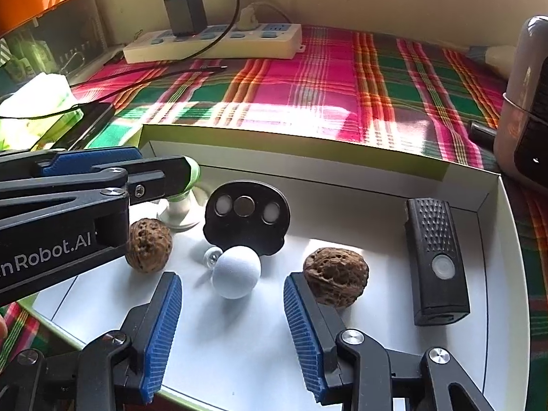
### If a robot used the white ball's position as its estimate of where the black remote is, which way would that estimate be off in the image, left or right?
left

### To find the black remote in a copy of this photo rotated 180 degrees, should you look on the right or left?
left

